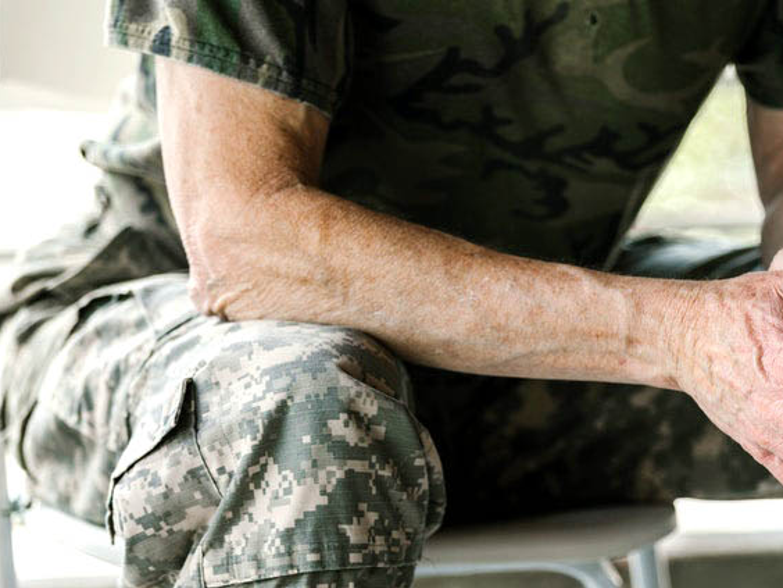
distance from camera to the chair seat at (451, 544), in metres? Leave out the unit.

1.337

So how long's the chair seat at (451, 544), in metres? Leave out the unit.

0.395

